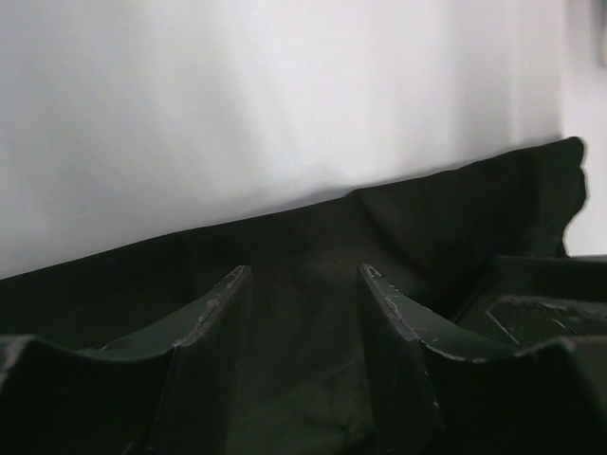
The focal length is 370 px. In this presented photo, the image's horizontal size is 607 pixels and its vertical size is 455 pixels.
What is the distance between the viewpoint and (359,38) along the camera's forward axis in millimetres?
174

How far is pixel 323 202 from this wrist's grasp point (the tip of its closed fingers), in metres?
0.04

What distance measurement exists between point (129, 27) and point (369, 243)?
0.445 ft

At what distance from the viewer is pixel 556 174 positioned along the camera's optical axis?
0.27 meters

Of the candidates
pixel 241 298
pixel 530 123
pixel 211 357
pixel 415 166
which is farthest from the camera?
pixel 530 123

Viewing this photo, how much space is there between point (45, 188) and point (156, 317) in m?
0.06

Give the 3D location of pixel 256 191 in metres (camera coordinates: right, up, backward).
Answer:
(-0.018, 0.015, -0.160)

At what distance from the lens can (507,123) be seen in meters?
0.25

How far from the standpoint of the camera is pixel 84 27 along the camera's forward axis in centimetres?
11.9

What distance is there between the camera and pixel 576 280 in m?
0.18

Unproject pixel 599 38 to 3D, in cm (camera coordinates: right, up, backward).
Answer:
(24.0, 14.9, -29.3)

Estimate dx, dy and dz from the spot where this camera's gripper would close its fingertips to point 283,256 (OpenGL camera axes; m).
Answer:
(-0.005, 0.005, -0.018)

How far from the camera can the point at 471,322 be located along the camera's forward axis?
0.21m

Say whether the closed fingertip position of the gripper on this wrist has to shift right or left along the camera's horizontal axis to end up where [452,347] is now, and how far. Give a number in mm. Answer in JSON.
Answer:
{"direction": "right", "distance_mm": 31}

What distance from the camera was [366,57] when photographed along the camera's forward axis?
0.18m

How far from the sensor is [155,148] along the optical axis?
0.14m

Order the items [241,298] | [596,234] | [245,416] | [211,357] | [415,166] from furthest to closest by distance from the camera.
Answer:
[596,234]
[415,166]
[245,416]
[241,298]
[211,357]

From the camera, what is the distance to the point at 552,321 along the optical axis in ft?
0.59

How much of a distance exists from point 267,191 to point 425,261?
0.10m

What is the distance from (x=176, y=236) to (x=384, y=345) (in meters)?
0.09

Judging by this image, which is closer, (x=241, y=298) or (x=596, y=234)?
(x=241, y=298)

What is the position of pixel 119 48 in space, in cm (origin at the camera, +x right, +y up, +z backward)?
(-6.0, 5.9, -12.5)

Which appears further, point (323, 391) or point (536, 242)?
point (536, 242)

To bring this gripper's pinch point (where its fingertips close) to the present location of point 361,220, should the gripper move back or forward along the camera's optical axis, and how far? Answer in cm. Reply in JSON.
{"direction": "forward", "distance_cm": 3.8}

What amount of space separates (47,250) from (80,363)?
0.10m

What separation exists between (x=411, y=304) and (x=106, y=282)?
0.339 feet

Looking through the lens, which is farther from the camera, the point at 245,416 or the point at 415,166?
the point at 415,166
